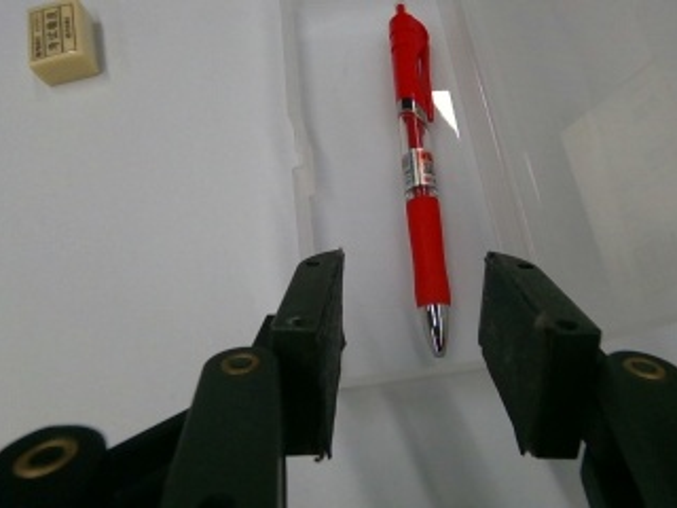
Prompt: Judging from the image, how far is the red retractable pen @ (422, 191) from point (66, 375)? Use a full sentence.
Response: The real-world distance between the red retractable pen @ (422, 191) and point (66, 375) is approximately 14 cm.

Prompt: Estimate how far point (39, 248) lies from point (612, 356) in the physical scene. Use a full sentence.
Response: Point (612, 356) and point (39, 248) are 19 cm apart.

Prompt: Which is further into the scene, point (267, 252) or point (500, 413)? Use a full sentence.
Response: Between point (500, 413) and point (267, 252), the one that lies farther from the camera is point (267, 252).

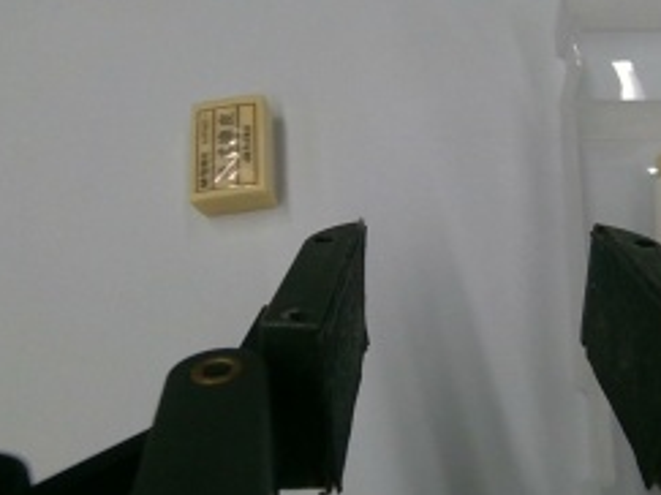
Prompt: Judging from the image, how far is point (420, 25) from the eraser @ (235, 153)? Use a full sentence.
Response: The real-world distance between point (420, 25) and the eraser @ (235, 153) is approximately 8 cm.

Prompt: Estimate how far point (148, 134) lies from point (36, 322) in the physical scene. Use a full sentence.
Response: Point (36, 322) and point (148, 134) are 7 cm apart.

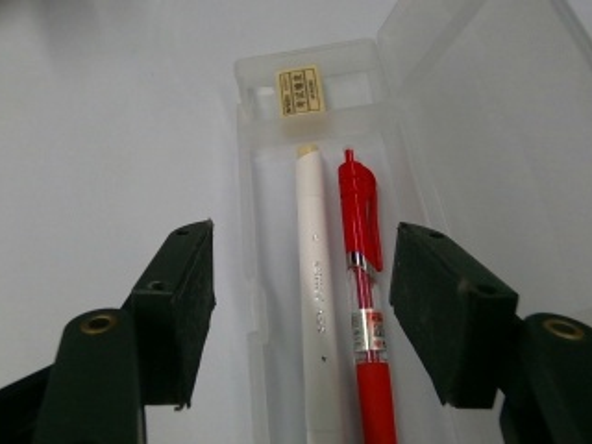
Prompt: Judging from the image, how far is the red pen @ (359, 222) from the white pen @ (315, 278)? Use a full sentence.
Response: The real-world distance between the red pen @ (359, 222) and the white pen @ (315, 278) is approximately 3 cm.

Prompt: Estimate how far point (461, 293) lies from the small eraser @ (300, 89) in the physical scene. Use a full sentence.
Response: The small eraser @ (300, 89) and point (461, 293) are 15 cm apart.

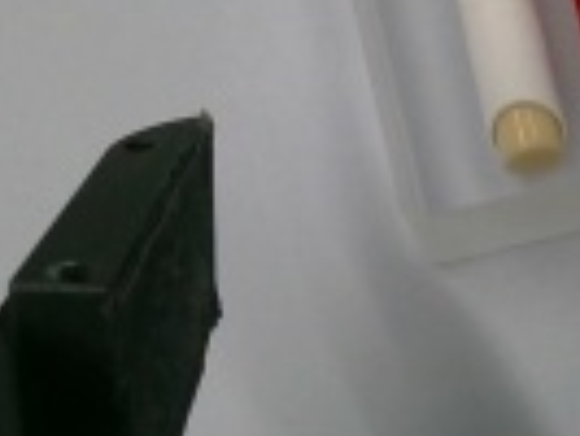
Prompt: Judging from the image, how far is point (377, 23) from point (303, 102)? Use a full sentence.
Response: The real-world distance between point (377, 23) and point (303, 102) is approximately 2 cm.

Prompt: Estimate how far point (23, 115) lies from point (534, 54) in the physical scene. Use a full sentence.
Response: Point (534, 54) and point (23, 115) are 10 cm apart.

